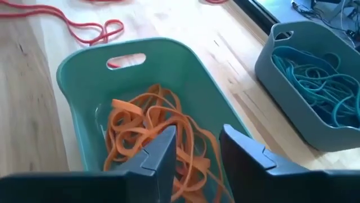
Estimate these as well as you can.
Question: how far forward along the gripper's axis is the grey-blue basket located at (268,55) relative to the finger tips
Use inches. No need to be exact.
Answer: About 5 inches along the axis.

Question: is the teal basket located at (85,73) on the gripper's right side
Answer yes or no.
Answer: no

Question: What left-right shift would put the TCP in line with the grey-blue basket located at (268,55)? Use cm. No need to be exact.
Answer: About 9 centimeters to the right.

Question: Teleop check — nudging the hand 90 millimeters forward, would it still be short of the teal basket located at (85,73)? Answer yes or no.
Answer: no

